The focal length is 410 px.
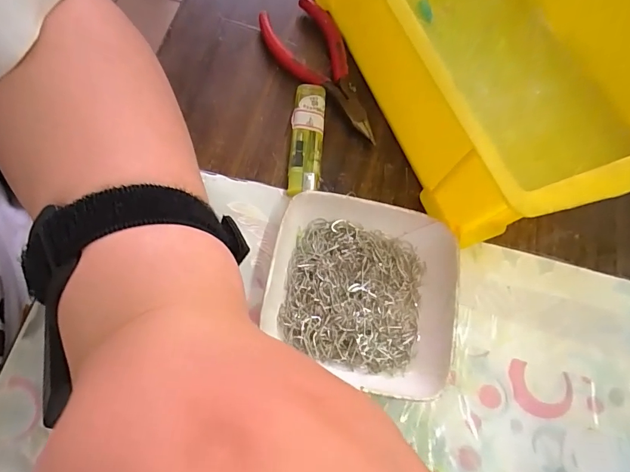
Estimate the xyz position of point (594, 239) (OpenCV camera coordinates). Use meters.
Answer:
(0.171, 0.001, 0.272)

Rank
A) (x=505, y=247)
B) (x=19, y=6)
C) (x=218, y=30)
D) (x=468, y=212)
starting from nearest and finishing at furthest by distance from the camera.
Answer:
(x=19, y=6) < (x=468, y=212) < (x=505, y=247) < (x=218, y=30)

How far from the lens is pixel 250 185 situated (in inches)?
9.83

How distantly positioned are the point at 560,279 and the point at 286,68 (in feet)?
0.713

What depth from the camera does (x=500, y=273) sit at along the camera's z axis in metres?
0.254

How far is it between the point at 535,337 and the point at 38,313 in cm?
27.4

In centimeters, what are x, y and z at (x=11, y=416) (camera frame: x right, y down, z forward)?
(-15.2, 9.0, 19.1)

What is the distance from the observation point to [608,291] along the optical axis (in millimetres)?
261

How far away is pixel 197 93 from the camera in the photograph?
270 millimetres

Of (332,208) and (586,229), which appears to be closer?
(332,208)

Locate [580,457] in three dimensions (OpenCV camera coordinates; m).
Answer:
(0.134, 0.113, 0.226)

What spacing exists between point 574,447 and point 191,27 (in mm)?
347

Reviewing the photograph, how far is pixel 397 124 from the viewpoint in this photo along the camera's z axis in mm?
273

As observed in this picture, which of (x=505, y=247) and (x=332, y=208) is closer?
(x=332, y=208)

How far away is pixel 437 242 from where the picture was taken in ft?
0.774

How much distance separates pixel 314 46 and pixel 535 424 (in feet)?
0.886

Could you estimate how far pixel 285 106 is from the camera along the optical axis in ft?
0.885

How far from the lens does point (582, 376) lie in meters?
0.242

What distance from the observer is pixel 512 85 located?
294mm

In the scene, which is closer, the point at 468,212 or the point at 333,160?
the point at 468,212

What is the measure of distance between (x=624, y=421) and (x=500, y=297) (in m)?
0.086

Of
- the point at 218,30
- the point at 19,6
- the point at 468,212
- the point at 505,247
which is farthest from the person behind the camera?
the point at 218,30

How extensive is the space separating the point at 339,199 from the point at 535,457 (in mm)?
165
